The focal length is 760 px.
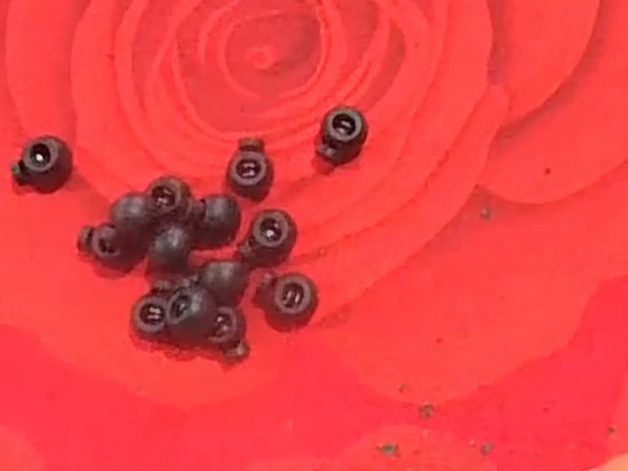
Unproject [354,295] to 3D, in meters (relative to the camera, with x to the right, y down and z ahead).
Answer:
(0.013, 0.020, 0.250)

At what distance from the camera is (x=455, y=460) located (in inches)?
9.41

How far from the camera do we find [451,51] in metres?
0.266

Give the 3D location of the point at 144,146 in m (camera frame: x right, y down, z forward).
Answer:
(-0.058, -0.031, 0.262)

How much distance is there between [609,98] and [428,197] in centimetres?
7.0

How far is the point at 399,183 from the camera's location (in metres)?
0.258

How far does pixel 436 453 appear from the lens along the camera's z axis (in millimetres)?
240

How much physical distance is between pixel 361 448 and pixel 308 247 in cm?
6.6

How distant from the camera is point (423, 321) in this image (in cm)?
24.8

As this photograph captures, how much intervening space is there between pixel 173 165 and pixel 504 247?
11.4 centimetres

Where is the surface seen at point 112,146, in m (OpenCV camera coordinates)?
(-0.069, -0.031, 0.262)

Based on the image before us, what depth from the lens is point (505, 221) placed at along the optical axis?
25.3 cm

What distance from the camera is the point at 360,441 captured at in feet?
0.795

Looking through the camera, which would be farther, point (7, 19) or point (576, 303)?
point (7, 19)

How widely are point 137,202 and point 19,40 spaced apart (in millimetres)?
83

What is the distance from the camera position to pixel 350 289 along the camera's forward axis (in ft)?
0.822

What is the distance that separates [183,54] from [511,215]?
0.126 meters

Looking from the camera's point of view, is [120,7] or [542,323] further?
[120,7]

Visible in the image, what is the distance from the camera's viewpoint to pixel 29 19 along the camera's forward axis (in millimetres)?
273

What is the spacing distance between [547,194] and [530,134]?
2.2cm
